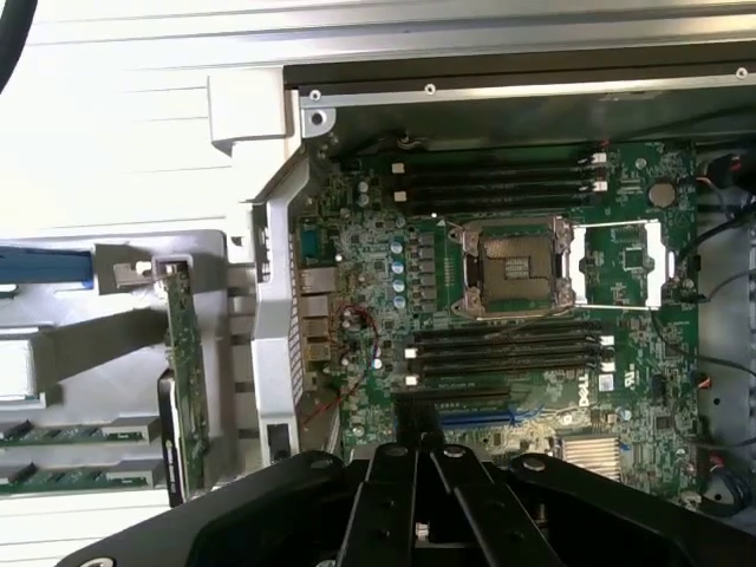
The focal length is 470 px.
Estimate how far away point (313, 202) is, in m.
0.35
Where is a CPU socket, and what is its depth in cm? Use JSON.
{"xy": [515, 259], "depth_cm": 35.6}
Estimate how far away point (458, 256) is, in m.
0.36
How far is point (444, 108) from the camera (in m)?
0.22
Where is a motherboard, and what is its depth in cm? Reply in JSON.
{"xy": [500, 288], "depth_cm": 35.8}
